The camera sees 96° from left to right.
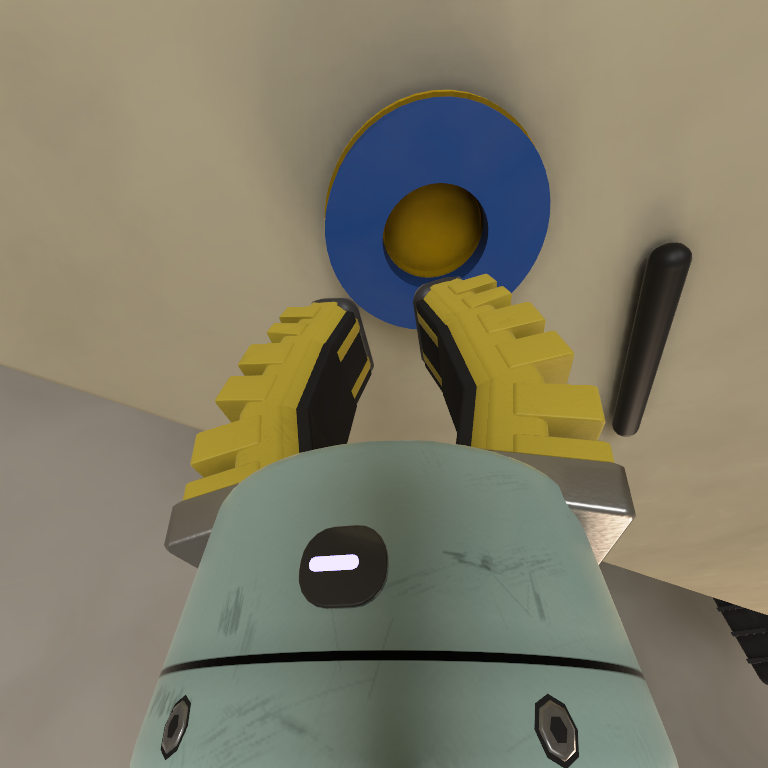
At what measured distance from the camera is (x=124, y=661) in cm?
88.1

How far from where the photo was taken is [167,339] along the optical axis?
0.765 ft

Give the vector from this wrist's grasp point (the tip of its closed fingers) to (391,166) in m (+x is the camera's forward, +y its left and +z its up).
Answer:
(0.018, 0.000, 0.073)

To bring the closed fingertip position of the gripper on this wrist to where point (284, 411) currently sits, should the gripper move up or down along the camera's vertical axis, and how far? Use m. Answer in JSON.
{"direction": "down", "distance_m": 0.020}

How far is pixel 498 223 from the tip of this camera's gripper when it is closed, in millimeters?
82

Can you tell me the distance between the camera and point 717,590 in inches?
27.23

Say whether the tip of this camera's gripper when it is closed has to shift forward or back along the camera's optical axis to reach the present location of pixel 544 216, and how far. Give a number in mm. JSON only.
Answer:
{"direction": "forward", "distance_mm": 31}

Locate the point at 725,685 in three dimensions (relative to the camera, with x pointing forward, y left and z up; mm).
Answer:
(1673, -1669, -1473)

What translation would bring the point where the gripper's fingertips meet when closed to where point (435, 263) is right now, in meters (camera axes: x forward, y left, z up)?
(0.064, -0.024, 0.050)

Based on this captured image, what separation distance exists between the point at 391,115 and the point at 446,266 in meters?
0.074

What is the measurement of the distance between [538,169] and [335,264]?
9.4cm

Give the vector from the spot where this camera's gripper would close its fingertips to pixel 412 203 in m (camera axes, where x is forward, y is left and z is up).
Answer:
(0.043, -0.011, 0.071)

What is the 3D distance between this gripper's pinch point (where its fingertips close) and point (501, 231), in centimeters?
8.2

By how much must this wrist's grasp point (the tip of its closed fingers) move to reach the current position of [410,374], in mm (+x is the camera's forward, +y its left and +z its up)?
(139, -17, -6)

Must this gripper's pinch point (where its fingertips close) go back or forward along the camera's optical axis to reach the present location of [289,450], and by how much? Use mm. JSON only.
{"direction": "back", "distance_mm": 44}

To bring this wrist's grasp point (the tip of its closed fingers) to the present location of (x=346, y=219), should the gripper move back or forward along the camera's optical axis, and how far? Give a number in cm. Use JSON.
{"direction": "forward", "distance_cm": 3.2}

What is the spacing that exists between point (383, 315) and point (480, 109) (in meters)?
0.094

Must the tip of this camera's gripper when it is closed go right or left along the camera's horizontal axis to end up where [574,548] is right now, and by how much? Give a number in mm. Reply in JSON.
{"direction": "right", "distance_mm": 22}

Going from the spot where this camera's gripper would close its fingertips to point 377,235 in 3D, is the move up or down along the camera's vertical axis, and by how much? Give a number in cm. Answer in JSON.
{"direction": "up", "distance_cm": 5.4}

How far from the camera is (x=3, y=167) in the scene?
0.526 feet
